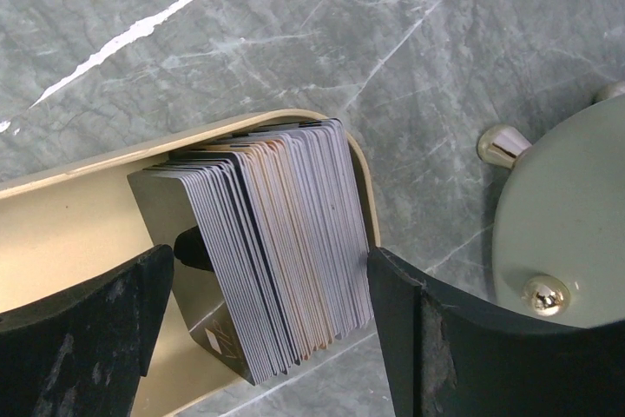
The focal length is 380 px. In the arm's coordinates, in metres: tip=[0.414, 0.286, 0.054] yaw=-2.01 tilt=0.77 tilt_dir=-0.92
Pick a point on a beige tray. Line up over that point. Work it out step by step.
Beige tray: pixel (17, 239)
Spot straight below the gripper: (269, 254)
Offset right in the image ≈ -0.092 m
Offset up in the image ≈ 0.005 m
Image right, in the arm's axes = (cos(yaw), sin(yaw)) = (cos(-2.01), sin(-2.01)) = (-0.425, -0.905)
Image up, in the arm's axes = (-sin(yaw), cos(yaw)) = (0.905, -0.425)
Move = offset right * image right + offset up * image up = -0.092 * (-0.425, -0.905) + 0.005 * (0.905, -0.425) = (0.044, 0.081) m
Goal = tip + move = (0.414, 0.286) + (0.044, 0.081) = (0.458, 0.367) m
Length of the move = sqrt(0.044^2 + 0.081^2) = 0.092 m
Already lined up (within 0.02 m)? 0.092 >= 0.02, so no
